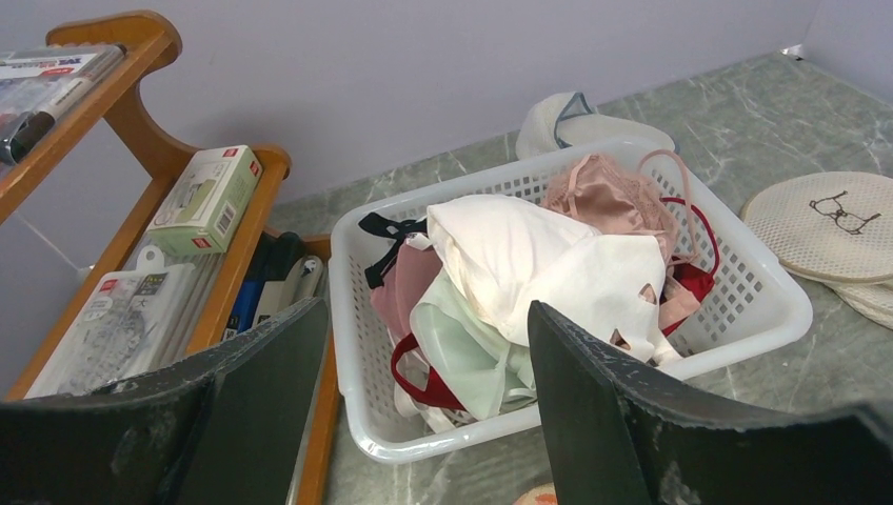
Does the end effector need a leftward or rightward shift to align with the white basket at (752, 318)? Answer: right
Sideways adjustment for the box at (194, 225)? Use inches. Round it. Leave out the unit. Count right as positive. Answer: -8
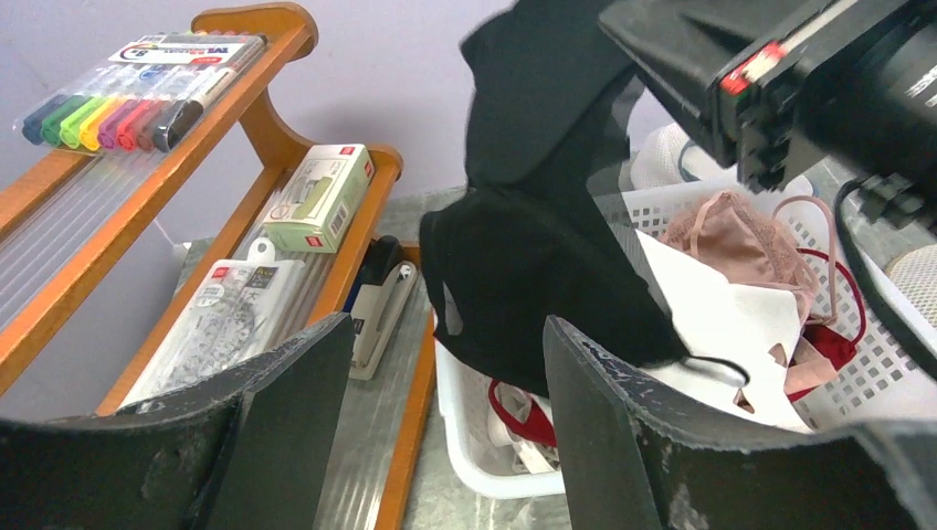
Does the end effector need a leftward or rightward shift to align with the stapler at (385, 281)? Answer: left
Sideways adjustment for the white basket at (883, 389)? Use inches. Round it. Leave out the unit. Use signs: + is right. Answer: 12
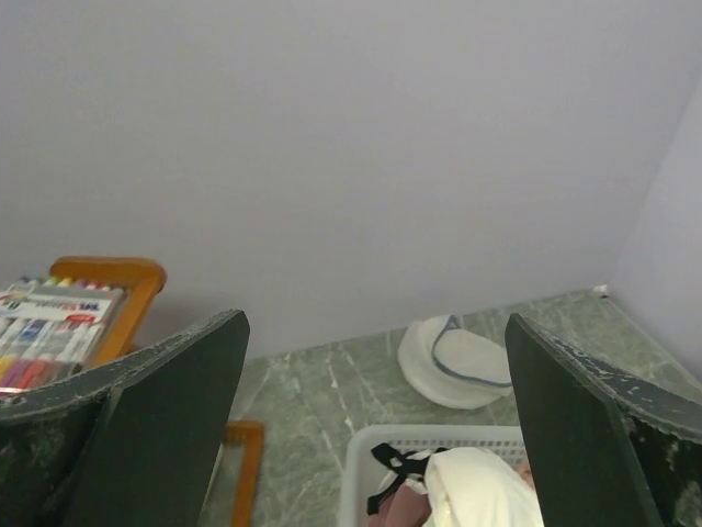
Does the end effector need a leftward or rightward shift to align with the white basket at (407, 436)? Answer: right
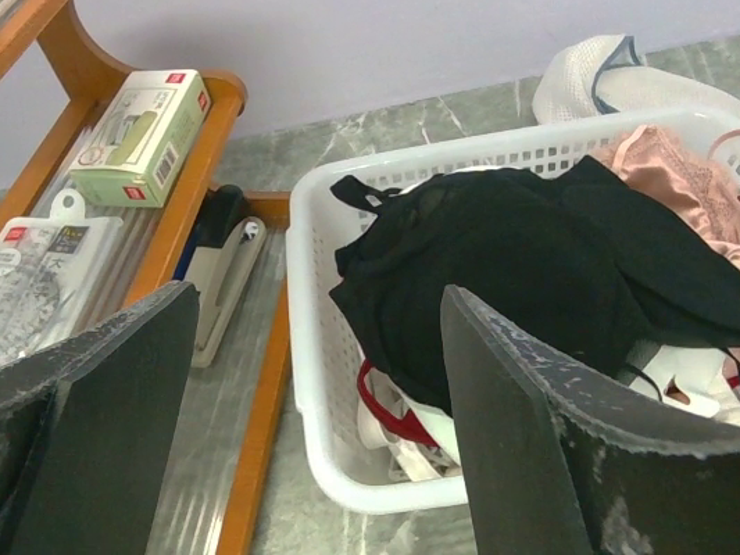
Does the end effector need a leftward or rightward shift to align with the stapler at (228, 235)? Answer: left
